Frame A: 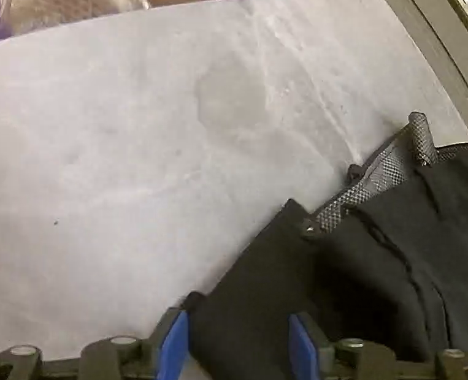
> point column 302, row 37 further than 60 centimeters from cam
No.
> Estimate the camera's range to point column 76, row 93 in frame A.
18 centimeters.
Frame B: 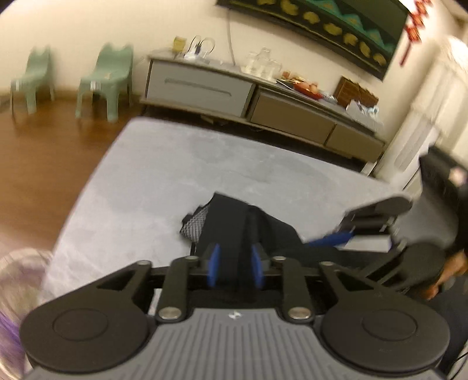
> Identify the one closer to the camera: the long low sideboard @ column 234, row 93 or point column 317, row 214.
Point column 317, row 214.
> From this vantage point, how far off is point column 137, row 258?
17 centimeters.
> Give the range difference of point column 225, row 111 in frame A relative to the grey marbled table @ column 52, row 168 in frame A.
8 centimeters.
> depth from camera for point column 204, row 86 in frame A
23 centimeters.
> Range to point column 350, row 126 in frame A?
32 centimeters.
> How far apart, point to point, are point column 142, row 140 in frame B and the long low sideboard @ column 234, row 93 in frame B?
99 centimeters.
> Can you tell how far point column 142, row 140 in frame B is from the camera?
31 centimeters.
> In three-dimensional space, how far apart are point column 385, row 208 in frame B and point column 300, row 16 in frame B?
145 centimeters.
